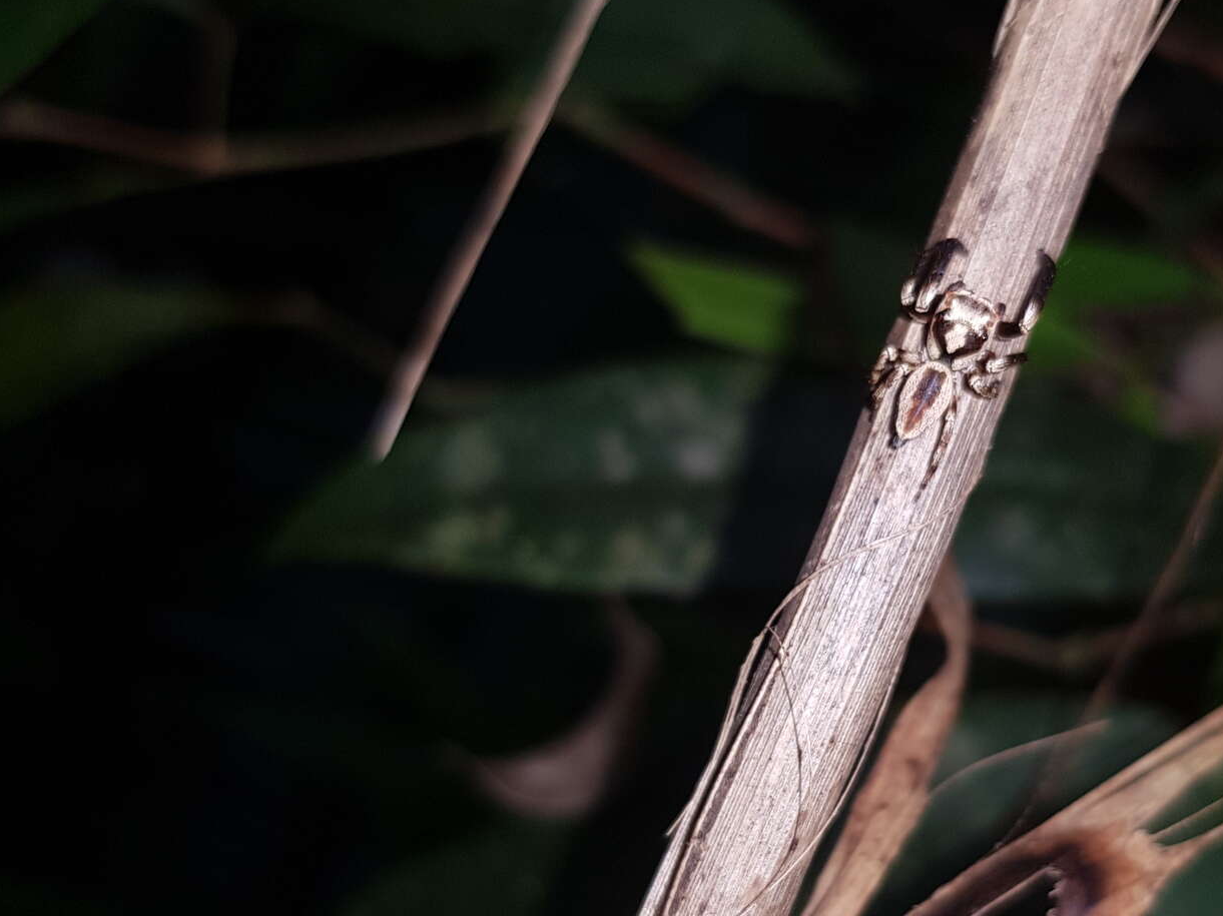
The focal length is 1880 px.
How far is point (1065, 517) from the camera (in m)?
0.137
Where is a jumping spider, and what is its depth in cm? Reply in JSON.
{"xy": [951, 345], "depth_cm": 7.0}
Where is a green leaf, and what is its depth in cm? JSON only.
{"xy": [686, 479], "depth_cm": 13.4}
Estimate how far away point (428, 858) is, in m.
0.180
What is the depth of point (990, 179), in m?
0.070
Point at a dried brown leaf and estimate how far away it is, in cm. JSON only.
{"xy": [885, 797], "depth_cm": 7.3}
